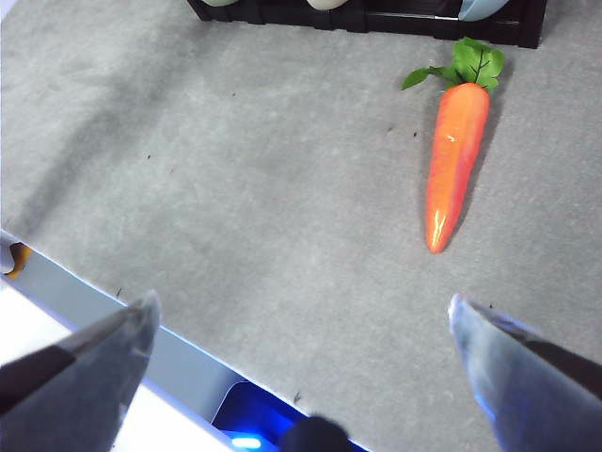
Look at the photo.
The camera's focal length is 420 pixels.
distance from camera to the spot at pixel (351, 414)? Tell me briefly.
The spot at pixel (351, 414) is at a depth of 31.9cm.
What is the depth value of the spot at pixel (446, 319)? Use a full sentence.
The distance between the lens and the spot at pixel (446, 319) is 32.0cm.
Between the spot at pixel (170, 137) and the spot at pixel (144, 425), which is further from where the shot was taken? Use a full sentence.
Measured from the camera, the farther of the spot at pixel (144, 425) and the spot at pixel (170, 137) is the spot at pixel (170, 137).
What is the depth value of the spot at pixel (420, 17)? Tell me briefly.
The spot at pixel (420, 17) sits 40.7cm from the camera.
